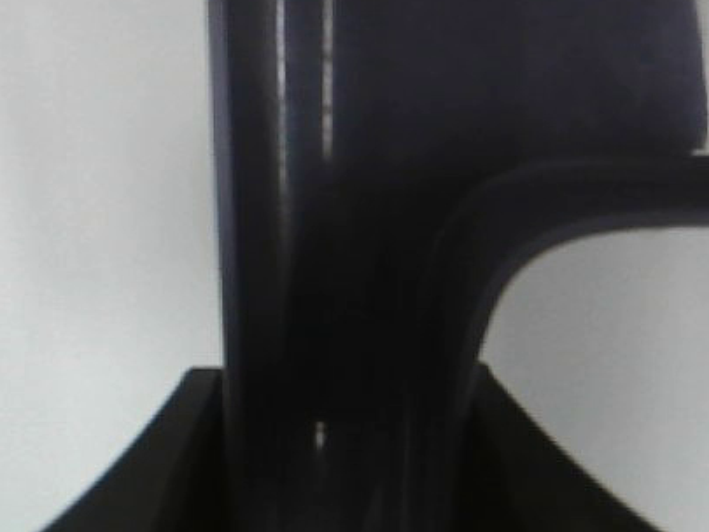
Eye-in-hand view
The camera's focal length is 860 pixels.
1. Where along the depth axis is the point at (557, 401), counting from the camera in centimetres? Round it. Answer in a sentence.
Its depth is about 20 cm.
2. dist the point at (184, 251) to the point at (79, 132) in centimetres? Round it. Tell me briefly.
Just about 3 cm.
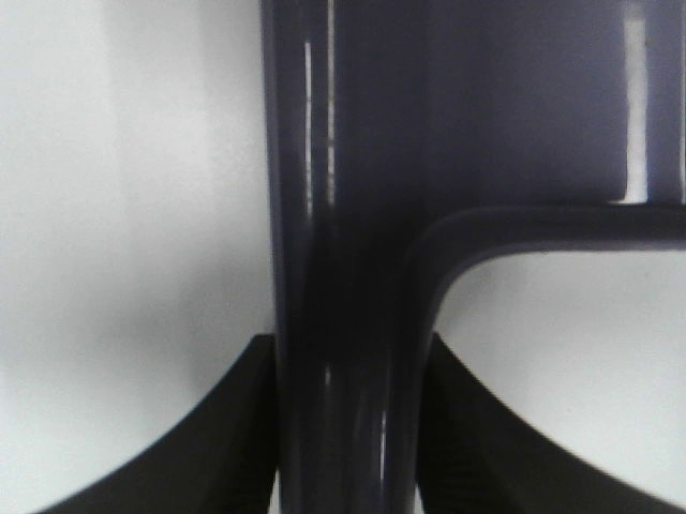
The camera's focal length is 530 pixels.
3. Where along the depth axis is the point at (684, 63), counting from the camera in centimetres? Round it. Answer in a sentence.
Its depth is about 11 cm.
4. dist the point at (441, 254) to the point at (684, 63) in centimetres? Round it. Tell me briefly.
Just about 7 cm.
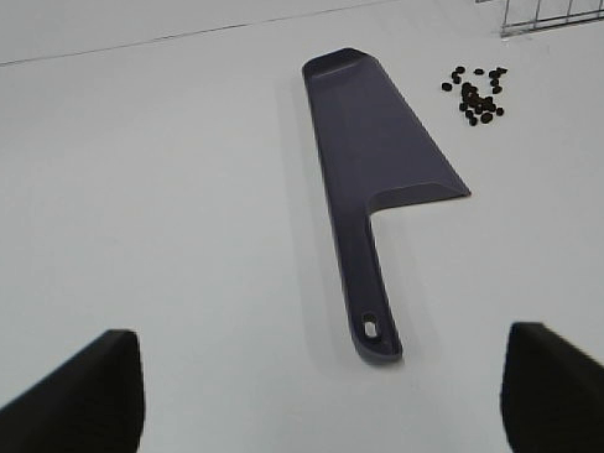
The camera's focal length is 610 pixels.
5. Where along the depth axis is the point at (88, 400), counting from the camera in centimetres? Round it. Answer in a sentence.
Its depth is about 10 cm.
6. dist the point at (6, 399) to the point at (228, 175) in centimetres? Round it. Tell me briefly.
Just about 23 cm.
